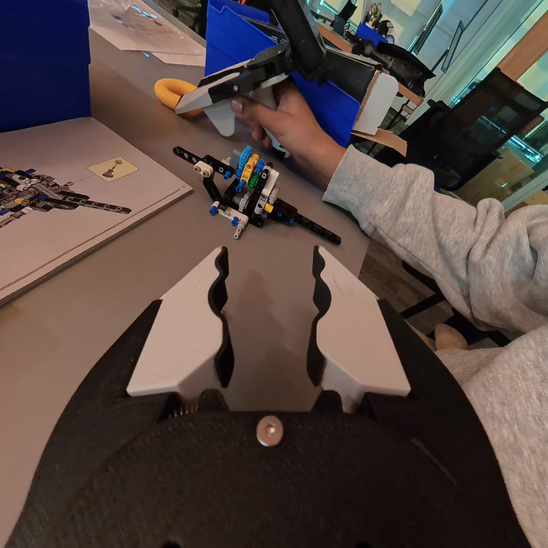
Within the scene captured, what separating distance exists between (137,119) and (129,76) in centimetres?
11.0

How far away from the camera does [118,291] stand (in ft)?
0.521

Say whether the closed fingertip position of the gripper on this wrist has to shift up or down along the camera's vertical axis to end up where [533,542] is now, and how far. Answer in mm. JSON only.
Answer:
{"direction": "down", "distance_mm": 162}

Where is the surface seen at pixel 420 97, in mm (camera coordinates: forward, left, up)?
(1248, -794, 958)

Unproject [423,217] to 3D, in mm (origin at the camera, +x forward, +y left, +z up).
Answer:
(297, -194, 73)

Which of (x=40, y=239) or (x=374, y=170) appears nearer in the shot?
(x=40, y=239)

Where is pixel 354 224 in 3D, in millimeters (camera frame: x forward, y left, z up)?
(345, -120, 75)

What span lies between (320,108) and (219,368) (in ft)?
1.403

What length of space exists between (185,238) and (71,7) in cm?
18.4

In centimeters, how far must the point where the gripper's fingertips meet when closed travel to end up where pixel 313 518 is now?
12.7

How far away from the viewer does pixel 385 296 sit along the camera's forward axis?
147.5 cm

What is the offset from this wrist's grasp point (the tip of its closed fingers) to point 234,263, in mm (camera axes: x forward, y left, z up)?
(61, 37, -4)

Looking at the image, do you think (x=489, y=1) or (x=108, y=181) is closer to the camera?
(x=108, y=181)

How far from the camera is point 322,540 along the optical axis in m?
0.037

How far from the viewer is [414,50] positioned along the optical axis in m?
2.145

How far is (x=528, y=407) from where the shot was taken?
0.163m

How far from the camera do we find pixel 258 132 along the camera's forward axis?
0.325 metres

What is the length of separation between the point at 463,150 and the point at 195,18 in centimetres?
347.7

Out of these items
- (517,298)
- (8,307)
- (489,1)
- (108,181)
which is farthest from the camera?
(489,1)

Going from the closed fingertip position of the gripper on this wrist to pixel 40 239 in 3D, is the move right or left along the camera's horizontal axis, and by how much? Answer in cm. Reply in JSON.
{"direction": "left", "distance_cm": 15.6}

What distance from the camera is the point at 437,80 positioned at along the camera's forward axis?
449.8cm

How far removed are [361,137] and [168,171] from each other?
34.1 cm

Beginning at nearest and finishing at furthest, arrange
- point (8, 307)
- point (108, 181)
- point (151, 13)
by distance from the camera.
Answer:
point (8, 307) < point (108, 181) < point (151, 13)

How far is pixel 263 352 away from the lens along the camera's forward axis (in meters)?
0.177

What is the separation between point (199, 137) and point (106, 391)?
329 millimetres

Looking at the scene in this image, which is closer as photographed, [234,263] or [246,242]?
[234,263]

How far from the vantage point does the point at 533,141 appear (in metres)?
3.400
